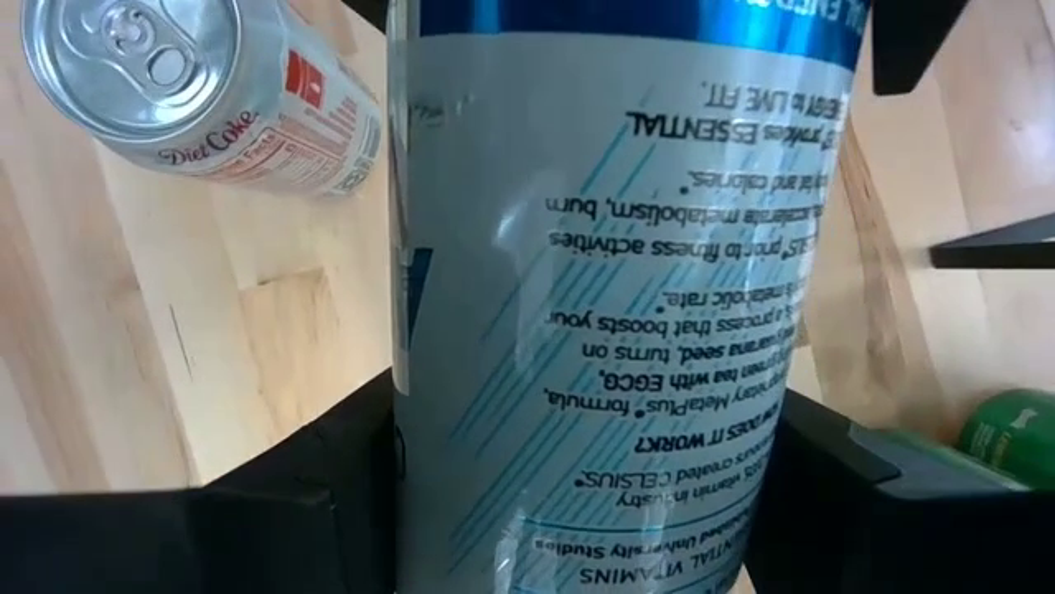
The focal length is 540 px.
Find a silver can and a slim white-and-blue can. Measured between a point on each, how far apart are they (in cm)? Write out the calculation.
Silver can: pixel (210, 88), depth ~ 13.7 cm
Slim white-and-blue can: pixel (617, 126), depth ~ 5.1 cm
Offset across the image ~ 9.7 cm
Depth offset = 13.7 - 5.1 = 8.6 cm
Total distance = sqrt(offset across the image**2 + depth offset**2) = sqrt(9.7**2 + 8.6**2) = 13.0 cm
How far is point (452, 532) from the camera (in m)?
0.065
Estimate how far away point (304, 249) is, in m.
0.258
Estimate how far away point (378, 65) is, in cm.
25.3
